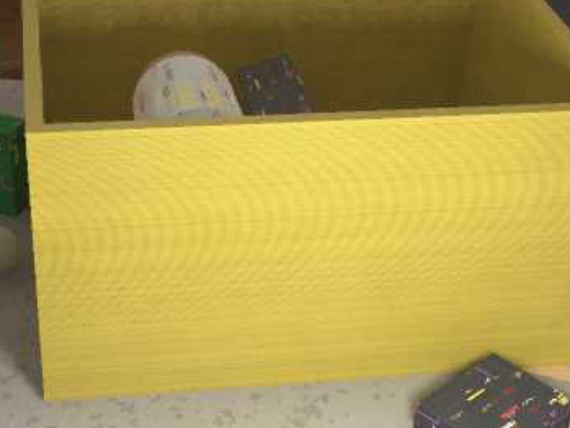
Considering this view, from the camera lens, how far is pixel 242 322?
855 millimetres

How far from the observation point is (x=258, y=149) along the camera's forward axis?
78.0 cm

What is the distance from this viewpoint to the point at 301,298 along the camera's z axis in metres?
0.85

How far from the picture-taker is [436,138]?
0.80 metres

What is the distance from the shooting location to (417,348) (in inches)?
35.37

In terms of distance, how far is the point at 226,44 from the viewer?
105.5 centimetres

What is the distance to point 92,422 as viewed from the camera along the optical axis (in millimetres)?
847

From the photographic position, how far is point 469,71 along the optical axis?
1102mm

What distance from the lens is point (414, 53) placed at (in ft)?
3.59
